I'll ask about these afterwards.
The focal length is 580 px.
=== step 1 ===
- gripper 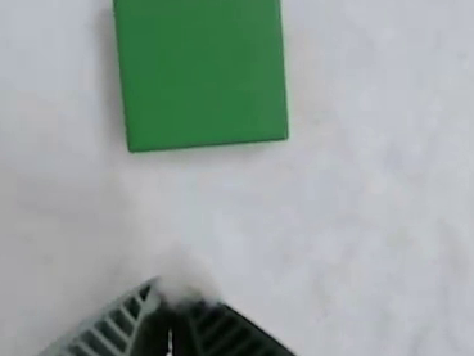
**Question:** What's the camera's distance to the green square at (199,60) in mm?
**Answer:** 123 mm

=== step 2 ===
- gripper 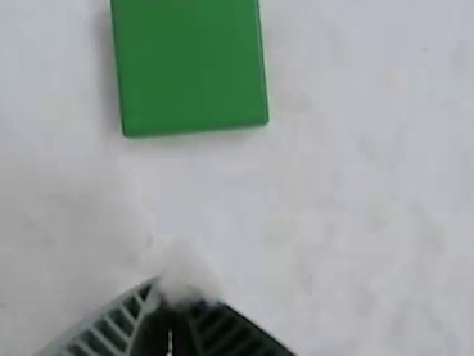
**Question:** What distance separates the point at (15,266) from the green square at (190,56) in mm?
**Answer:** 69 mm

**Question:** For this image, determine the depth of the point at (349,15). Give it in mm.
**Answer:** 149 mm

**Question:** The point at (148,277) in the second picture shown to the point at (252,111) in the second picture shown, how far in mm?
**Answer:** 49 mm

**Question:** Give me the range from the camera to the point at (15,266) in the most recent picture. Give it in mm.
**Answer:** 144 mm

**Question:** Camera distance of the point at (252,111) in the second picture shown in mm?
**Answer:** 137 mm

